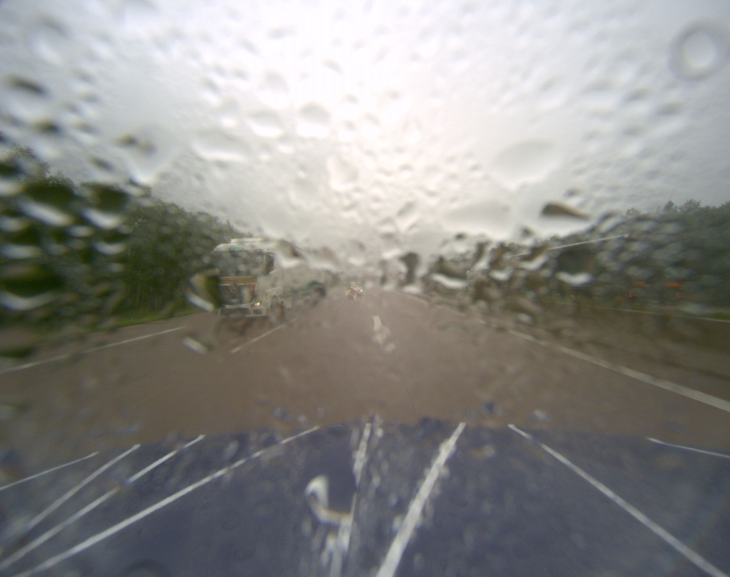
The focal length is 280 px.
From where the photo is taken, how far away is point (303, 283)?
1887cm

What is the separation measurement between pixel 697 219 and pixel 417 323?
40.0ft

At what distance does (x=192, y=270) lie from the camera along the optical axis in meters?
39.7

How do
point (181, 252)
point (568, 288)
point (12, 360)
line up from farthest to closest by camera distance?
point (181, 252) → point (568, 288) → point (12, 360)

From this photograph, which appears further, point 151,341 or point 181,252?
point 181,252

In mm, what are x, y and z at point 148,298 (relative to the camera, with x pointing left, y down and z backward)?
(25945, 1220, -33767)

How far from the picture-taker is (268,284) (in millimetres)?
12340

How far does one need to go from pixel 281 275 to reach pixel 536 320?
443 inches

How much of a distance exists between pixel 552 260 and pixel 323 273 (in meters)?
19.4

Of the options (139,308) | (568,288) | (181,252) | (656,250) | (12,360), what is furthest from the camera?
(181,252)

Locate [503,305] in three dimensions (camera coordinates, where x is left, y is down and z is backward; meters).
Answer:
(-5.29, 0.63, -10.57)

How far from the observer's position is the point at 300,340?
26.5 feet

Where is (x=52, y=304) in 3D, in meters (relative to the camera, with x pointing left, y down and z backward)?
(25.48, 1.31, -23.09)

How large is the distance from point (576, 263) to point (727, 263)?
6.07 m

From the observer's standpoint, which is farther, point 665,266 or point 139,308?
point 139,308

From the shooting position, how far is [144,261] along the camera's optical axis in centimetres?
3093

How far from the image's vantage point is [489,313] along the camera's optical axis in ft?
37.7

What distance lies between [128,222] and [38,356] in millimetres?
32372

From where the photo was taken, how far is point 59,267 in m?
24.6

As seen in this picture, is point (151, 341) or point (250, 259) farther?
point (250, 259)

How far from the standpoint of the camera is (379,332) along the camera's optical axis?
29.7 feet

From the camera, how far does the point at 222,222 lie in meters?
47.8

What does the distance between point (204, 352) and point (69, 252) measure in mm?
28924
